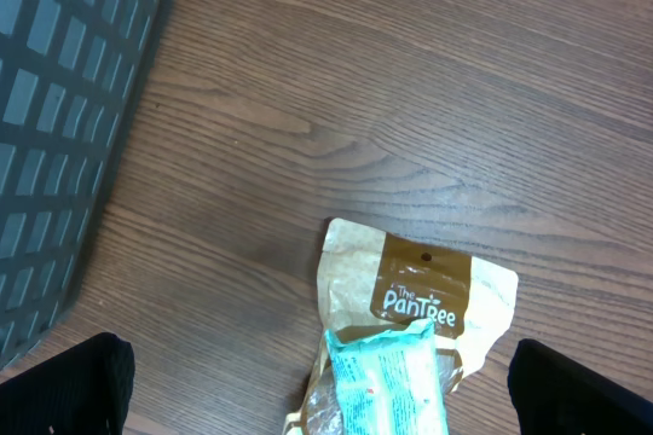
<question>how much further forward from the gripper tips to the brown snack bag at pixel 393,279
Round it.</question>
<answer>About 7 inches.</answer>
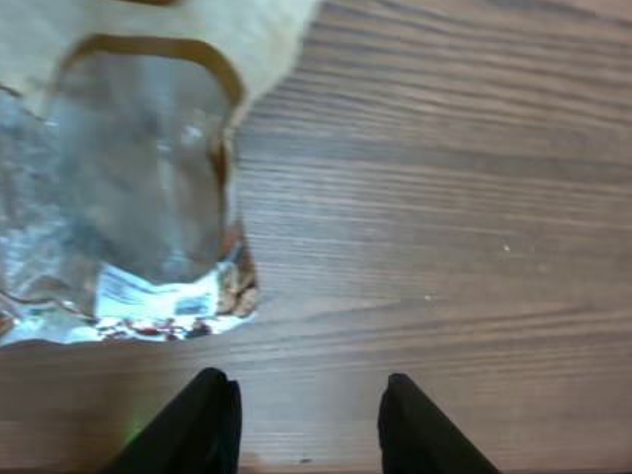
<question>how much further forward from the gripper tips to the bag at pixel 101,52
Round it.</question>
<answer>About 3 inches.</answer>
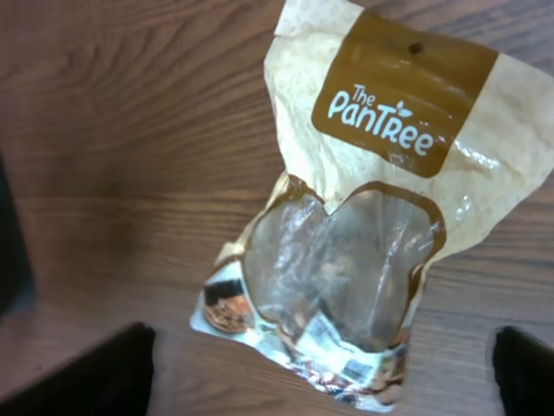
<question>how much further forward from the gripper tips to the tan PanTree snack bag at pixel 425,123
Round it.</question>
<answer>About 4 inches.</answer>
